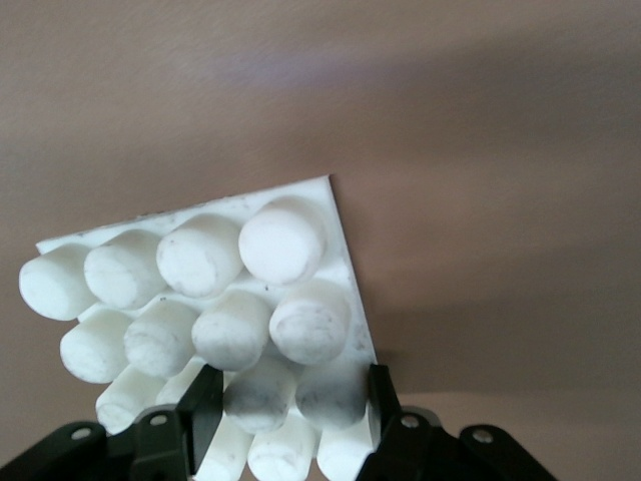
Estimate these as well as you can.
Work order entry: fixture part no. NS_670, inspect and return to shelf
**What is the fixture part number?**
NS_670

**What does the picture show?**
A robot gripper's two jaws are at a flat piece covered in rows of rounded pegs, above a plain surface.

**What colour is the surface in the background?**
The background surface is brown.

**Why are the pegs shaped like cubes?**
They aren't cubes; they are rounded, roughly cylindrical pegs.

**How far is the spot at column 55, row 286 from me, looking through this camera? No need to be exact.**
0.14 m

